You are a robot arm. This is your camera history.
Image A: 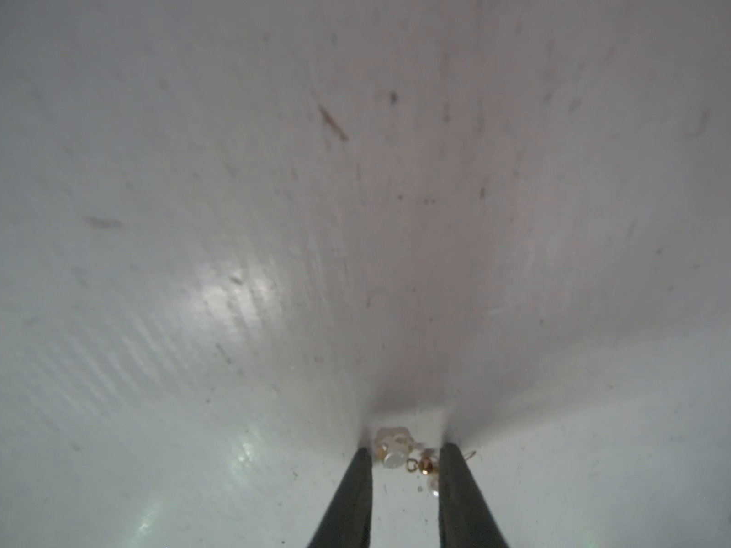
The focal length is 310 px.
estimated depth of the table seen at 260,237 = 2.2 inches
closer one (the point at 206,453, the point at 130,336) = The point at 130,336
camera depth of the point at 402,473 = 3.7 inches
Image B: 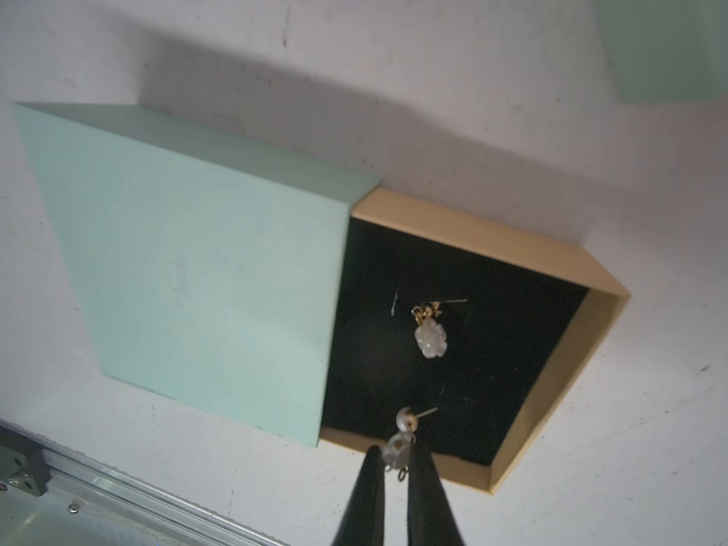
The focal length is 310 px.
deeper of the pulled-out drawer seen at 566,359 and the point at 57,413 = The point at 57,413
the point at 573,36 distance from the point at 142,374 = 6.9 inches
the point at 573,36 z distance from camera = 3.1 inches
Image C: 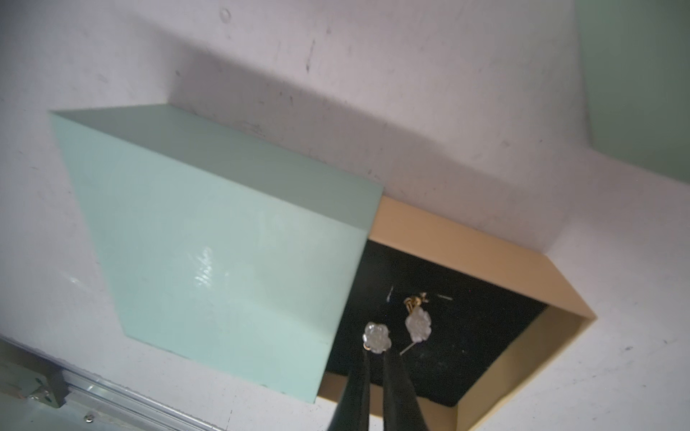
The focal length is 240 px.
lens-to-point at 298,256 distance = 3.0 inches
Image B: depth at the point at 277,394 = 4.4 inches
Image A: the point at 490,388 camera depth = 3.2 inches
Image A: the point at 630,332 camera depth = 2.9 inches
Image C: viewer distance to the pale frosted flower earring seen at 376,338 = 4.2 inches
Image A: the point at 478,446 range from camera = 3.7 inches
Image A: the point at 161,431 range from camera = 3.1 inches
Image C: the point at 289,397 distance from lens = 7.0 inches
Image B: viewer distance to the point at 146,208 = 3.5 inches
